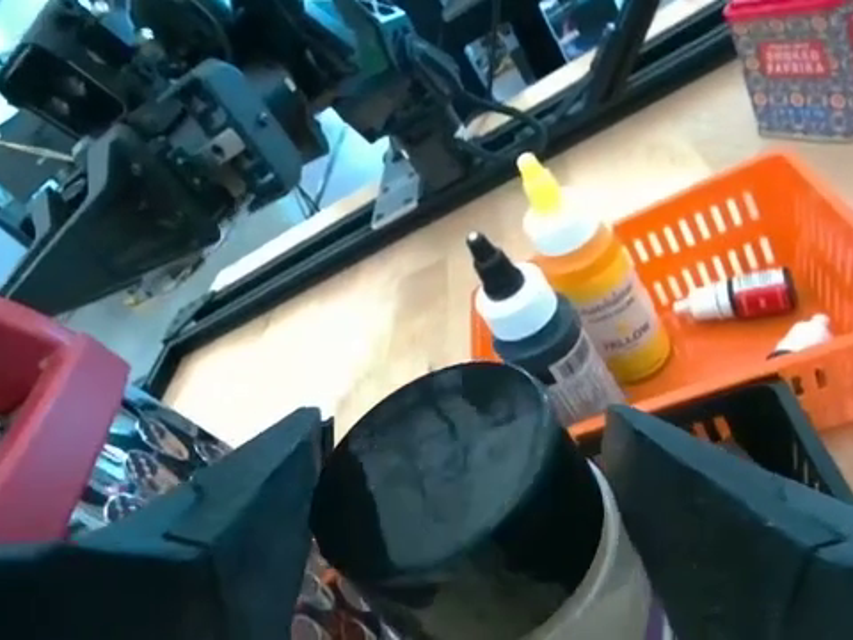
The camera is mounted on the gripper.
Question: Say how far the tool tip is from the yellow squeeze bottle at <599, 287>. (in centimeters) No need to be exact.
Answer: 15 centimeters

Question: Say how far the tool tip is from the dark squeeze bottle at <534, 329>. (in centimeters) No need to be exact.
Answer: 11 centimeters

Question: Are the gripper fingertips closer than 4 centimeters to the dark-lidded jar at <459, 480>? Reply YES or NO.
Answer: YES

